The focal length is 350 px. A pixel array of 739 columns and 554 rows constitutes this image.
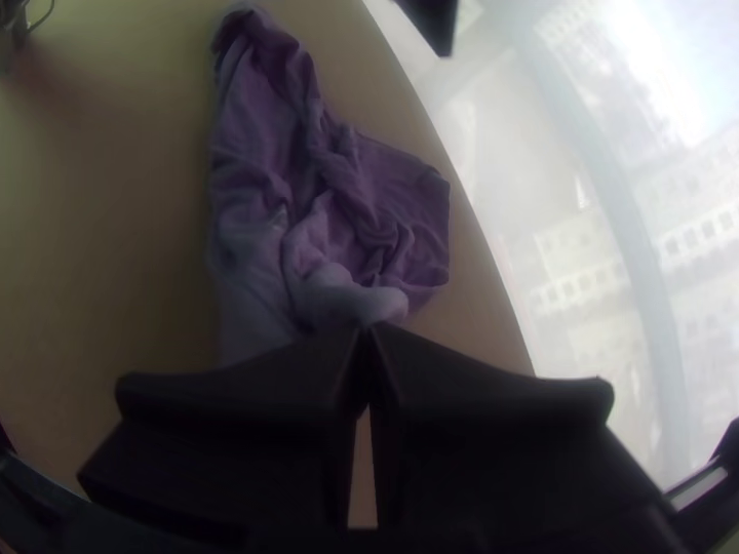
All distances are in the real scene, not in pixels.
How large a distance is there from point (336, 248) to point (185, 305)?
0.538ft

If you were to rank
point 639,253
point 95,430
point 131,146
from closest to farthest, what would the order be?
point 95,430 < point 131,146 < point 639,253

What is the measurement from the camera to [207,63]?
0.360 meters

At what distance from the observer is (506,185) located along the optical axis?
2.408 ft

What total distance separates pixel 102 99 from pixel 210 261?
0.239 meters

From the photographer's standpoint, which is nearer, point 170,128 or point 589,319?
point 170,128

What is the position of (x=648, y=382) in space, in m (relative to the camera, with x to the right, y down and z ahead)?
(0.564, 0.236, 0.531)

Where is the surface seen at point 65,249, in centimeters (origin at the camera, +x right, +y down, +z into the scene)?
(-27.6, -1.4, 23.1)

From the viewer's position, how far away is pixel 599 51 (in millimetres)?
473

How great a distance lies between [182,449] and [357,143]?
0.433 metres

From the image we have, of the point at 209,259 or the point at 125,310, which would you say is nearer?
the point at 125,310

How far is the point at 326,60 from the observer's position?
47.5 cm

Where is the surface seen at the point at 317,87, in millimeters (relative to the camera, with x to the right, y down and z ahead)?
(-69, -247, 412)

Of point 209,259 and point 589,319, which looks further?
point 589,319

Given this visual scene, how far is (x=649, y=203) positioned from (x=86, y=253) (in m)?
0.825

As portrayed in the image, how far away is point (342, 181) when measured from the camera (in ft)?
1.275

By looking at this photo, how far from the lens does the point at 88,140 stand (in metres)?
0.260

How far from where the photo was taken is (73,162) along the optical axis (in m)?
0.247

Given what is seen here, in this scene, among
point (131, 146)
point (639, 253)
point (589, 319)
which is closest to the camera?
point (131, 146)

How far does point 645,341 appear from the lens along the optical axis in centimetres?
53.7

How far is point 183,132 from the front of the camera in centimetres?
32.4

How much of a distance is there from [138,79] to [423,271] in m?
0.427

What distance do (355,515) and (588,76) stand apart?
800mm
